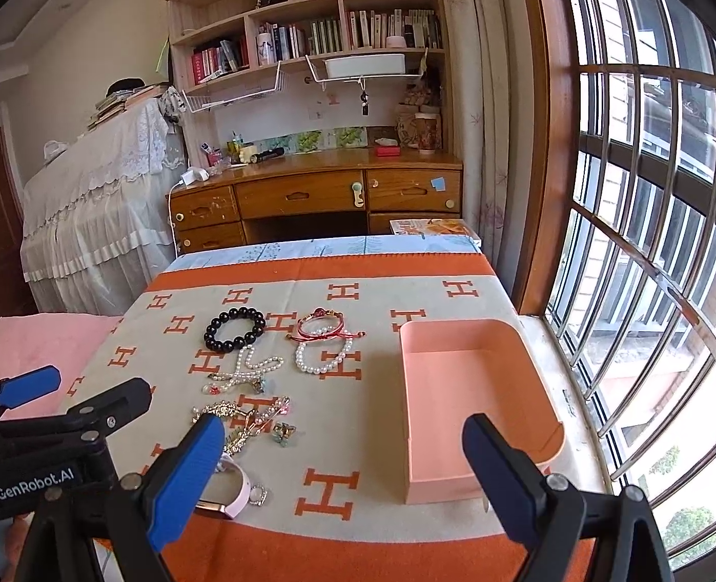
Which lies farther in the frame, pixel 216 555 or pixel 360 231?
pixel 360 231

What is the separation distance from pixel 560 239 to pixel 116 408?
100.3cm

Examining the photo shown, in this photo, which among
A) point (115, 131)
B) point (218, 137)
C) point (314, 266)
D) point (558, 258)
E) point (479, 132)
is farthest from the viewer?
point (218, 137)

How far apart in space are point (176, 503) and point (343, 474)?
0.660ft

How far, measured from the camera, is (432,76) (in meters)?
1.155

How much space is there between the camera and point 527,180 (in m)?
0.805

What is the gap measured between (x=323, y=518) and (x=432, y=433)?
0.403ft

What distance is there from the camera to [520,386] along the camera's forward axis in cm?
27.3

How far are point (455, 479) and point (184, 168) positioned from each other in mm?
1623

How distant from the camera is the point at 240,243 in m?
1.226

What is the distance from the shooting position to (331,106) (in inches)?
53.97

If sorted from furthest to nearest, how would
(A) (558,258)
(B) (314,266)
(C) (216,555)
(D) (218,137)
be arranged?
(D) (218,137), (A) (558,258), (B) (314,266), (C) (216,555)

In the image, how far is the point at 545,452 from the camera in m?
0.206

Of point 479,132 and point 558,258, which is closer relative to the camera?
point 558,258

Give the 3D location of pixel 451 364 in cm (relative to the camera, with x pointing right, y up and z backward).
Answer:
(10.4, -7.9, -32.7)

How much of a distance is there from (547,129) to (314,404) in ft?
2.749

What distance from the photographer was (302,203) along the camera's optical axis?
1118 millimetres

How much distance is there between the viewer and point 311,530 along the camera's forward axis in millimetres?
188

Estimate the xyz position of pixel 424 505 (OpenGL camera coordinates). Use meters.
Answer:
(0.055, -0.167, -0.202)

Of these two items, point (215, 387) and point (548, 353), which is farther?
point (548, 353)

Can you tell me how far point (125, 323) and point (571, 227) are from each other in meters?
1.101

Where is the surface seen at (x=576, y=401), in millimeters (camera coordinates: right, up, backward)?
(575, -265, -634)

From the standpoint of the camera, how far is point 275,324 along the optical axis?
41.4cm
